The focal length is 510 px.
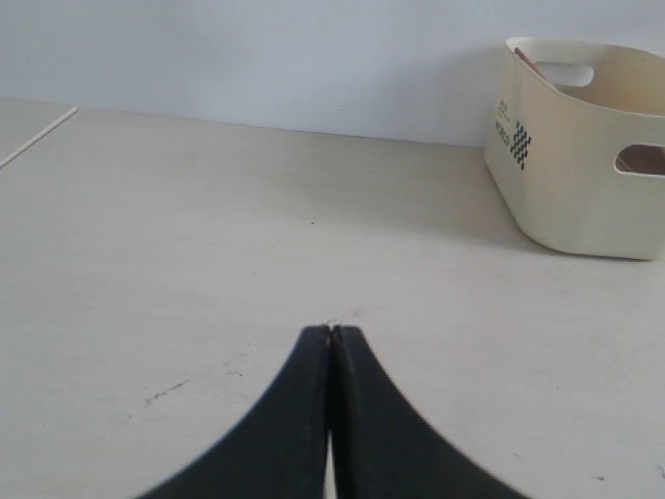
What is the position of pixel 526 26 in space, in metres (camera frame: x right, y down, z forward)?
(0.226, -0.230, 0.595)

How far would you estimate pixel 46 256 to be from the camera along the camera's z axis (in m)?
0.430

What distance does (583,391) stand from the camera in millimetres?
350

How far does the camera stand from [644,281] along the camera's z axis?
1.510ft

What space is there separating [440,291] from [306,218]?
154 mm

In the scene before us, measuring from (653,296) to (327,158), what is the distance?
0.363 meters

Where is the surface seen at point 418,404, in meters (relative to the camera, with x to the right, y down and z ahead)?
(0.057, 0.115, 0.331)

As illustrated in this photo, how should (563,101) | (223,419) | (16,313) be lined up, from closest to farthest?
1. (223,419)
2. (16,313)
3. (563,101)

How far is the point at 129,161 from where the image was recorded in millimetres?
580

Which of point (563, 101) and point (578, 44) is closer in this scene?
point (563, 101)

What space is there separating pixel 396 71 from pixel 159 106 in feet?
1.034

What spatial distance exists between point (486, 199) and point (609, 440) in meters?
0.297

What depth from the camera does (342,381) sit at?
0.091 m

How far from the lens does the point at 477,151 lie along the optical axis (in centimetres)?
67.4

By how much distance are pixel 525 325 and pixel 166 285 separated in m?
0.285

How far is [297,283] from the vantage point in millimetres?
424

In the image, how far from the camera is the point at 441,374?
353 millimetres

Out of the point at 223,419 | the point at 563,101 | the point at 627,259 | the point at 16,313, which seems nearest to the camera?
the point at 223,419

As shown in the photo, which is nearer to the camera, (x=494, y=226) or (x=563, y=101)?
(x=563, y=101)

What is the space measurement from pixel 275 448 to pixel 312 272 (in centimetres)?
36.8

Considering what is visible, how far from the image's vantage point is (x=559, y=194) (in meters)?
0.457

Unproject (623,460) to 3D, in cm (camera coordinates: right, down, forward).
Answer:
(17.5, 14.0, 30.8)

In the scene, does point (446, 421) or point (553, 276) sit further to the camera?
point (553, 276)
